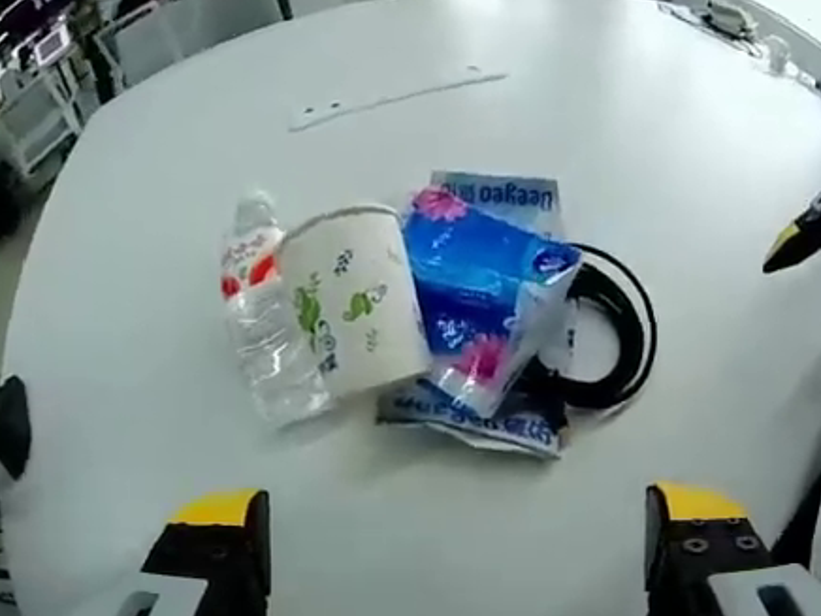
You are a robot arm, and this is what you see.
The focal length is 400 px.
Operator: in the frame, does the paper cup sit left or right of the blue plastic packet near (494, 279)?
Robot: Left.
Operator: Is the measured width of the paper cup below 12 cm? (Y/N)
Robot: Y.
